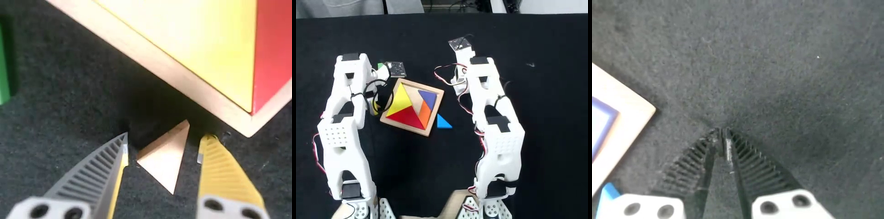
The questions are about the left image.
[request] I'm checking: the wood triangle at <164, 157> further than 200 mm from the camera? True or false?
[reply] False
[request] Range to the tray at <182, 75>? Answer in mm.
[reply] 94
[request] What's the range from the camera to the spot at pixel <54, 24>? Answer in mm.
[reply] 90
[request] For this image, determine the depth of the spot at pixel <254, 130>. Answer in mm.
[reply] 109
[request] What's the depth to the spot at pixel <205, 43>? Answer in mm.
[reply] 89
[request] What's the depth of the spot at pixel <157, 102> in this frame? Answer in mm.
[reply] 107
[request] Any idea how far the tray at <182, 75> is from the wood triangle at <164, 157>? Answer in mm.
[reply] 50
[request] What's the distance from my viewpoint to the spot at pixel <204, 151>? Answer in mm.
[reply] 108
